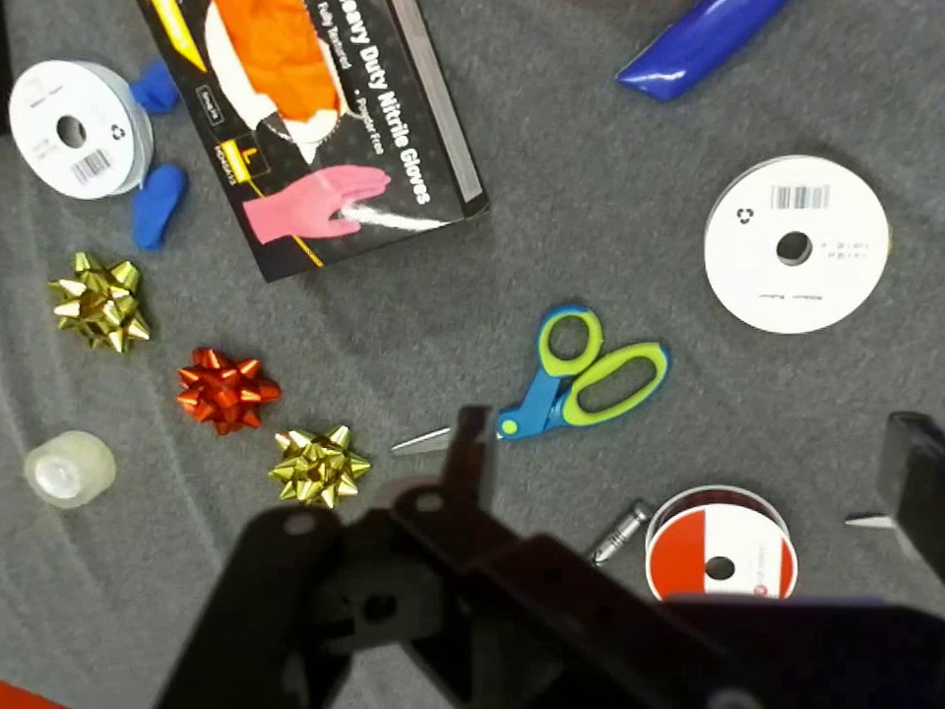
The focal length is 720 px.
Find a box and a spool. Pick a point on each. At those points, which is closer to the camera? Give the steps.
Box: at (310, 80), depth ~ 37.5 cm
Spool: at (717, 533), depth ~ 47.7 cm
Depths: 37.5 < 47.7
Answer: box
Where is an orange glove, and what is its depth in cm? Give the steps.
Position in the image: (271, 31)
Edge pixels: (244, 68), (317, 39)
Span in the image = sqrt((317 - 244)**2 + (68 - 39)**2) = 79 px
True span ~ 4.3 cm
Distance = focal length * true span / span in the image = 720 * 4.3 / 79 = 39.2 cm
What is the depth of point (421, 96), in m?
0.38
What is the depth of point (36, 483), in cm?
53.7
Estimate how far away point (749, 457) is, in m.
0.49
